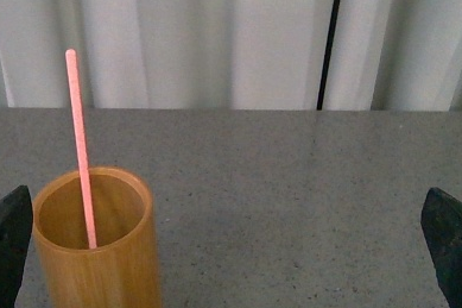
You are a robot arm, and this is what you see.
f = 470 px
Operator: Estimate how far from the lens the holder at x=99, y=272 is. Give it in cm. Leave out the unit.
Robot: 28.9
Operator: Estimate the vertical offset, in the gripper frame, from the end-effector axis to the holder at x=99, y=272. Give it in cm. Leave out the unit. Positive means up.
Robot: -17.0
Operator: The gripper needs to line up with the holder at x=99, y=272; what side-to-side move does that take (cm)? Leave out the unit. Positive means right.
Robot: -5.8
